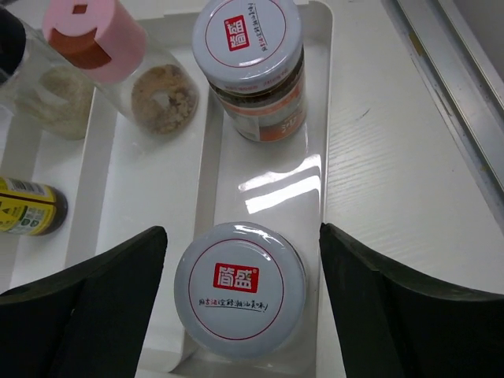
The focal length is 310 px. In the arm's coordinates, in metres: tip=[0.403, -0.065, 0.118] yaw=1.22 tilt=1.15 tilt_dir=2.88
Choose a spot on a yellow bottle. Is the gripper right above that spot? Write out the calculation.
Yellow bottle: at (27, 209)
Going straight down, the gripper lands at: (242, 231)
Gap right in the image ~ -0.177 m
Gap up in the image ~ 0.029 m
Image right, in the arm's axes = (cos(yaw), sin(yaw)) = (cos(1.22), sin(1.22)) = (0.344, 0.939)
Image up, in the arm's axes = (-sin(yaw), cos(yaw)) = (-0.939, 0.344)
Move = gap right * image right + gap up * image up = -0.177 * (0.344, 0.939) + 0.029 * (-0.939, 0.344) = (-0.088, -0.156) m
Target = tip + move = (0.403, -0.065) + (-0.088, -0.156) = (0.315, -0.221) m
Length of the move = sqrt((-0.088)**2 + (-0.156)**2) = 0.179 m
Lined up (within 0.02 m)? 0.179 >= 0.02, so no
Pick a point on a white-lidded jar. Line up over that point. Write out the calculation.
White-lidded jar: at (240, 287)
Going straight down, the gripper lands at: (242, 231)
Gap right in the image ~ 0.001 m
Gap up in the image ~ -0.025 m
Image right, in the arm's axes = (cos(yaw), sin(yaw)) = (cos(1.22), sin(1.22)) = (0.344, 0.939)
Image up, in the arm's axes = (-sin(yaw), cos(yaw)) = (-0.939, 0.344)
Move = gap right * image right + gap up * image up = 0.001 * (0.344, 0.939) + (-0.025) * (-0.939, 0.344) = (0.024, -0.008) m
Target = tip + move = (0.403, -0.065) + (0.024, -0.008) = (0.427, -0.073) m
Length of the move = sqrt(0.024**2 + (-0.008)**2) = 0.025 m
Lined up already (within 0.02 m)? 0.025 >= 0.02, so no
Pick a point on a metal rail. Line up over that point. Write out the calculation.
Metal rail: at (449, 87)
Going straight down, the gripper lands at: (242, 231)
Gap right in the image ~ 0.146 m
Gap up in the image ~ 0.122 m
Image right, in the arm's axes = (cos(yaw), sin(yaw)) = (cos(1.22), sin(1.22)) = (0.344, 0.939)
Image up, in the arm's axes = (-sin(yaw), cos(yaw)) = (-0.939, 0.344)
Move = gap right * image right + gap up * image up = 0.146 * (0.344, 0.939) + 0.122 * (-0.939, 0.344) = (-0.064, 0.179) m
Target = tip + move = (0.403, -0.065) + (-0.064, 0.179) = (0.339, 0.114) m
Length of the move = sqrt((-0.064)**2 + 0.179**2) = 0.190 m
Lined up already (within 0.02 m)? 0.190 >= 0.02, so no
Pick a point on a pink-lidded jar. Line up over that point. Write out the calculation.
Pink-lidded jar: at (119, 63)
Going straight down, the gripper lands at: (242, 231)
Gap right in the image ~ -0.073 m
Gap up in the image ~ 0.100 m
Image right, in the arm's axes = (cos(yaw), sin(yaw)) = (cos(1.22), sin(1.22)) = (0.344, 0.939)
Image up, in the arm's axes = (-sin(yaw), cos(yaw)) = (-0.939, 0.344)
Move = gap right * image right + gap up * image up = -0.073 * (0.344, 0.939) + 0.100 * (-0.939, 0.344) = (-0.119, -0.034) m
Target = tip + move = (0.403, -0.065) + (-0.119, -0.034) = (0.284, -0.099) m
Length of the move = sqrt((-0.119)**2 + (-0.034)**2) = 0.124 m
Lined up already (within 0.02 m)? 0.124 >= 0.02, so no
